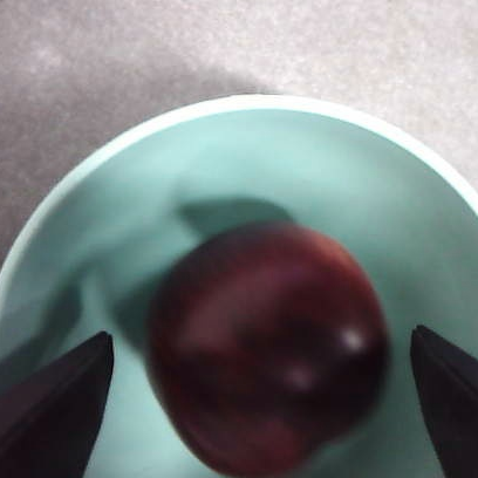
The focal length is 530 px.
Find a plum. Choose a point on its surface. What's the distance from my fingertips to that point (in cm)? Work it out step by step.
Where the fingertips would meet: pixel (268, 344), depth ≈ 12.3 cm
Plum: pixel (267, 349), depth ≈ 11.1 cm
Ahead = object depth - fingertip depth = 11.1 - 12.3 = -1.2 cm
Right of the fingertips ≈ 0.0 cm
Down from the fingertips ≈ -0.2 cm
Total distance = sqrt(ahead^2 + right^2 + down^2) = sqrt((-1.2)^2 + 0.0^2 + (-0.2)^2) = 1.2 cm
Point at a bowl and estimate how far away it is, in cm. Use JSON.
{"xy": [431, 239], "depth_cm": 14.0}
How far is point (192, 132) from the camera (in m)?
0.125
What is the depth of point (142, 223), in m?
0.151
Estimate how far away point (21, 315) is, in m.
0.121
